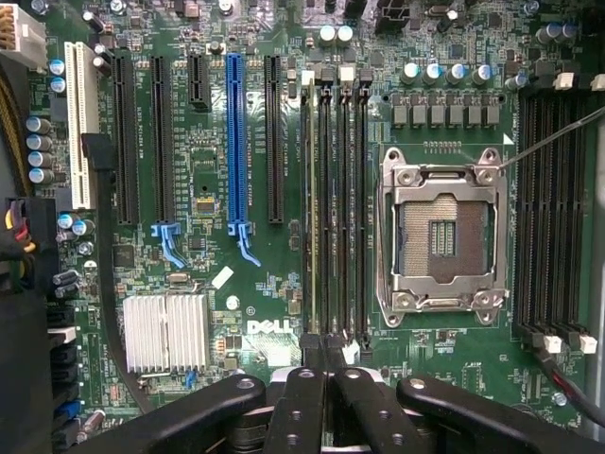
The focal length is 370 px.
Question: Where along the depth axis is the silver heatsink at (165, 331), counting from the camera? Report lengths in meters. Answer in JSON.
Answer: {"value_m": 0.208}

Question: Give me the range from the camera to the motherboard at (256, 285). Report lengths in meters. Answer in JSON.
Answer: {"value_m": 0.215}

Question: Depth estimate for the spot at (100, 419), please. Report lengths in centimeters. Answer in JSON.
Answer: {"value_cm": 21.6}

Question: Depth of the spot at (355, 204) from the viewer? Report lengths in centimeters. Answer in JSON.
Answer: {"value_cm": 21.1}

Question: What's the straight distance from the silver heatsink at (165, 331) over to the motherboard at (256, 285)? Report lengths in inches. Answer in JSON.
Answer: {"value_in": 2.2}

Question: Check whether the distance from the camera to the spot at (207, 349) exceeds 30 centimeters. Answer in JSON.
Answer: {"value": false}

